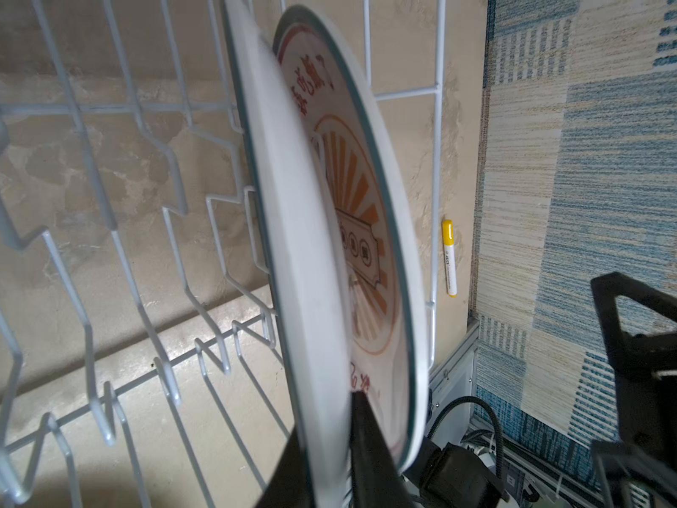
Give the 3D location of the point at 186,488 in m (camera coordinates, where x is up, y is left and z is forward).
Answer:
(-0.184, 0.127, 0.243)

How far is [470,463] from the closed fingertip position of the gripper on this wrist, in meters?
0.401

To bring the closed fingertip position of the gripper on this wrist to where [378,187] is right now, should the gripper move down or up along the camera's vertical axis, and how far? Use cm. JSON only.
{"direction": "up", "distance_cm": 6.4}

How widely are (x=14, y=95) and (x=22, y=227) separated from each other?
6.0cm

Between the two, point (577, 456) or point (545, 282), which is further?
point (577, 456)

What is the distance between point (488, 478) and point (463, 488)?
3.6 cm

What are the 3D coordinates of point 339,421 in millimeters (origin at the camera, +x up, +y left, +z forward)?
(-37, 0, 68)

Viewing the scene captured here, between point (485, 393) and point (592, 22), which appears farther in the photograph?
point (485, 393)

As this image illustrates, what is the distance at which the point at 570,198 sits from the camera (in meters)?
0.454

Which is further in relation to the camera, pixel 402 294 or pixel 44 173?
pixel 44 173

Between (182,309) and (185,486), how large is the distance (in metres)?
0.149

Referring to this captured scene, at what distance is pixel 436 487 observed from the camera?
372mm

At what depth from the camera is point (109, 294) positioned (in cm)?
17.7

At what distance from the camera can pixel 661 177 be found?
376 mm

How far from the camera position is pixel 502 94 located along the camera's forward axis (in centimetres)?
47.5

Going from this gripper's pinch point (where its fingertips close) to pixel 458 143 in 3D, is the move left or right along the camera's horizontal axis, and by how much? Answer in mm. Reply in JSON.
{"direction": "right", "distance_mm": 181}

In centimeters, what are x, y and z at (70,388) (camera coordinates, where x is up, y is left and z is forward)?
(-7.7, 16.4, 17.4)

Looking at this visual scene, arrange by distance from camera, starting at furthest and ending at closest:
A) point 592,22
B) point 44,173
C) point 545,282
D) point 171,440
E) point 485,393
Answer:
1. point 485,393
2. point 545,282
3. point 592,22
4. point 171,440
5. point 44,173

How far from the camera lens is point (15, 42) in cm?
12.9

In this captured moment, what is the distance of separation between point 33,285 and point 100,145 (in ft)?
0.263

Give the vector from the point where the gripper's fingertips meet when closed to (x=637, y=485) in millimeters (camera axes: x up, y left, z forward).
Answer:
(-36, -118, 19)

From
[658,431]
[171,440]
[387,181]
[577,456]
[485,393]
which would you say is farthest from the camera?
[485,393]

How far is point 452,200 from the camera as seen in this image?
449 millimetres

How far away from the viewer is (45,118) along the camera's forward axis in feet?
0.464

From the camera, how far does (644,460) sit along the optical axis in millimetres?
111

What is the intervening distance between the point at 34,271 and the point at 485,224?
0.623 meters

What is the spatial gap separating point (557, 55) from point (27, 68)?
0.580 metres
